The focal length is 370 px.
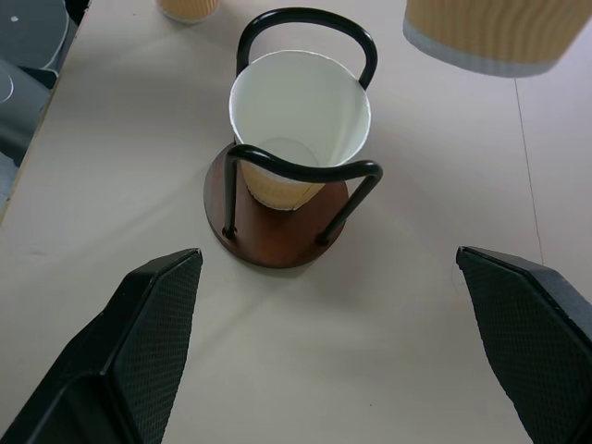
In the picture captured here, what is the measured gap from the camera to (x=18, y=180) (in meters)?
0.240

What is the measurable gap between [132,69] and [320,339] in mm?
247

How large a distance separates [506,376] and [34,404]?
88mm

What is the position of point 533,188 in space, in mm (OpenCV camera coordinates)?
(214, -32, 326)

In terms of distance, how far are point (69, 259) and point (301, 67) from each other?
185 millimetres

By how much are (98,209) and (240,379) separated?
146 mm

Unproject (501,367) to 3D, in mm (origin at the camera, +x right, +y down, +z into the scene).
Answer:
(46, 32, 81)

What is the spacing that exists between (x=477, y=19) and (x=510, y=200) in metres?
0.246

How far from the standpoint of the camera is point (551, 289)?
7.0 cm

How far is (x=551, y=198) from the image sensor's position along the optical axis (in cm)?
32.7

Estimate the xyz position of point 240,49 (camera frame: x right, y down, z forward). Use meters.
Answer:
(-0.026, -0.085, 0.177)

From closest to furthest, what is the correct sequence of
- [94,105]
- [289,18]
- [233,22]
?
1. [289,18]
2. [94,105]
3. [233,22]

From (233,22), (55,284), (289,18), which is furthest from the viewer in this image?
(233,22)

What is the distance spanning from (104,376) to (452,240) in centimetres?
28.1

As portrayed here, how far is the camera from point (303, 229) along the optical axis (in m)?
0.260

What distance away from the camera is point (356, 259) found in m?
0.269

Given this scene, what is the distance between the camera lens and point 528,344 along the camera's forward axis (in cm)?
7.1

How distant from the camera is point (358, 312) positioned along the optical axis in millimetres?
257

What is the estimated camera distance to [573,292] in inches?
2.73

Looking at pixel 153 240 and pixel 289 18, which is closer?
pixel 289 18

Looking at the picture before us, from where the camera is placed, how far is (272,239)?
0.831 feet

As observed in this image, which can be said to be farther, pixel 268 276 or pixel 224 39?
pixel 224 39

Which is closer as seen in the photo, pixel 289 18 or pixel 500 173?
pixel 289 18
